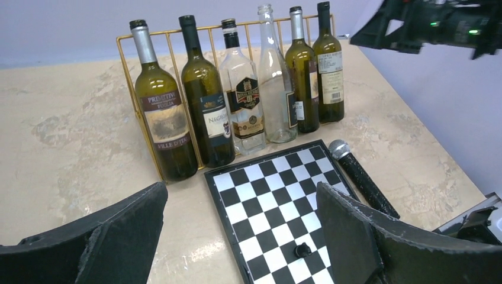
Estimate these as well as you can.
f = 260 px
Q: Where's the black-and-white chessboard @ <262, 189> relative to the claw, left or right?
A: Easy: right.
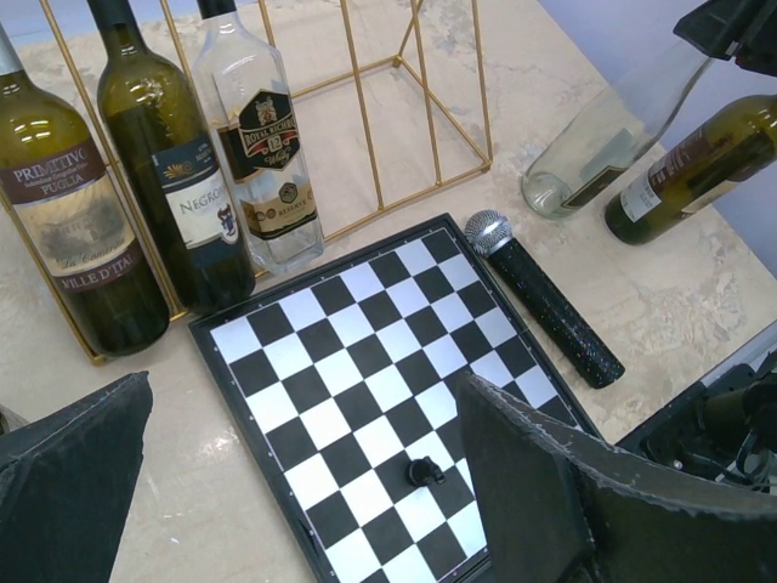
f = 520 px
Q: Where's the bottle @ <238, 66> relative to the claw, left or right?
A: Easy: left.
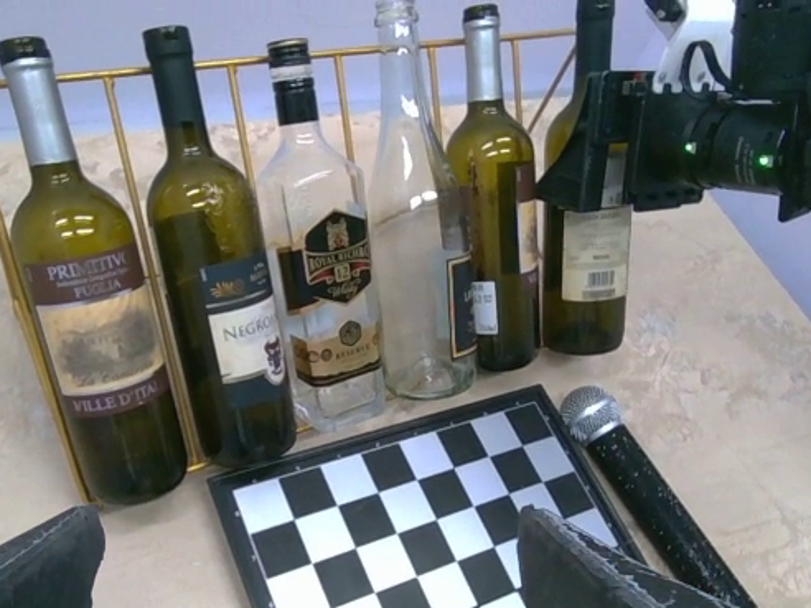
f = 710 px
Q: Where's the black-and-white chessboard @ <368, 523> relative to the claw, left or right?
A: Easy: right.
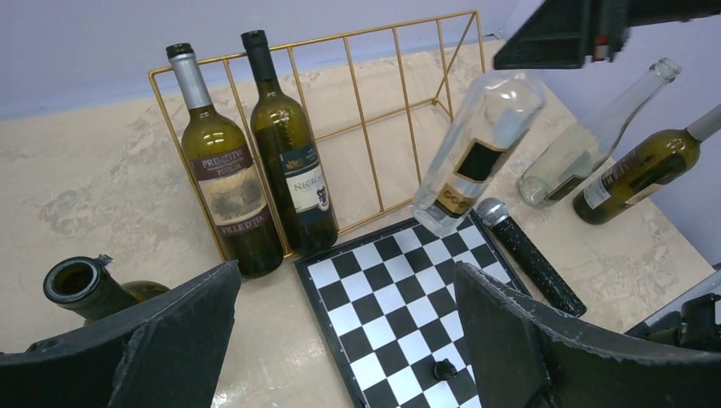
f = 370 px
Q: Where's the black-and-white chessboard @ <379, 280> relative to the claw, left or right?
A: Easy: right.
